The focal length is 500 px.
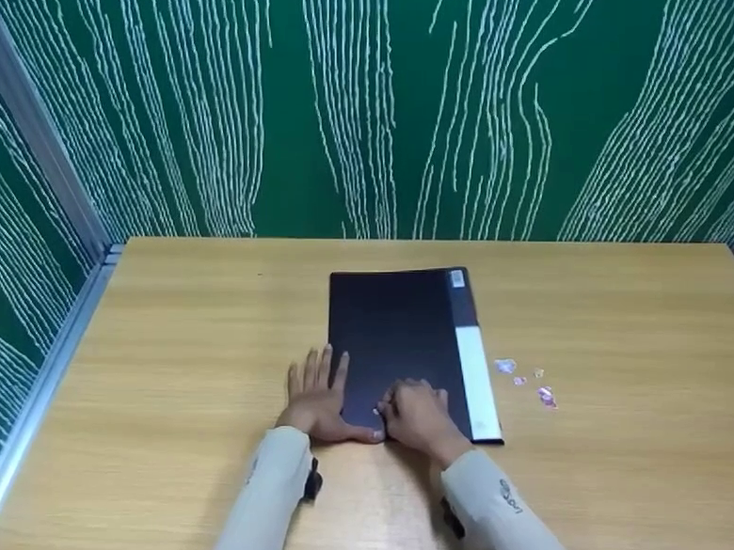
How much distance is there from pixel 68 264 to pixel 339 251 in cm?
52.2

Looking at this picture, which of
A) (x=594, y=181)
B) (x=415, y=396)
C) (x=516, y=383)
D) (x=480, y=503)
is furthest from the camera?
(x=594, y=181)

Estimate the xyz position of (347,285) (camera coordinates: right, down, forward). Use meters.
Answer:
(-0.037, 0.018, 0.884)

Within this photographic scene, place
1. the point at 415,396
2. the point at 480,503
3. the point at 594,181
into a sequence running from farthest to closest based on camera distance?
the point at 594,181, the point at 415,396, the point at 480,503

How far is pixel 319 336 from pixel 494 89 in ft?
1.453

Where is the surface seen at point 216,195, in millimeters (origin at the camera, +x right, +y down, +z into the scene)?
(-270, -143, 868)

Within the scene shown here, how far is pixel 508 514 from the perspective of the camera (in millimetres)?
504

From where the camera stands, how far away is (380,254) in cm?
92.2

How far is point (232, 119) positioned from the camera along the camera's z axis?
29.44 inches

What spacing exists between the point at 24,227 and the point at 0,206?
6.4 centimetres

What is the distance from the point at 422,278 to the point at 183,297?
0.422 meters

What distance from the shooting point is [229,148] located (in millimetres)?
791

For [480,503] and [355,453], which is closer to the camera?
[480,503]

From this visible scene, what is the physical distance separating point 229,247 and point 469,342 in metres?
0.477

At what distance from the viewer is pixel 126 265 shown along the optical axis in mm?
888

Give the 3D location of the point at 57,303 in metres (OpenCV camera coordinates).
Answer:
(-0.559, 0.051, 0.842)

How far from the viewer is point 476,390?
0.723 meters

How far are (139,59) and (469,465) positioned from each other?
681 millimetres

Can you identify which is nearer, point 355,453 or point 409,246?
point 355,453

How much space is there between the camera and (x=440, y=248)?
36.40 inches

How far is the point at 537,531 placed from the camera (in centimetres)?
49.0

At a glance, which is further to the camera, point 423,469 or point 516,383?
point 516,383

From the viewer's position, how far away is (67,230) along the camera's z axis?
86.4 centimetres
